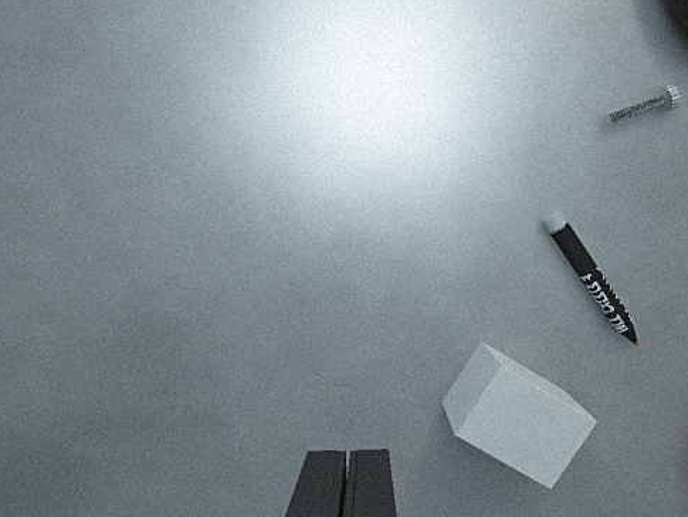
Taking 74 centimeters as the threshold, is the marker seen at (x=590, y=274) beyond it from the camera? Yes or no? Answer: No
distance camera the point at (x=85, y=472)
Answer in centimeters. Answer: 35.4
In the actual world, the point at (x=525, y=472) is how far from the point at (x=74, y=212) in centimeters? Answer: 30.2
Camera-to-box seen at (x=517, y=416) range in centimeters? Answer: 28.6
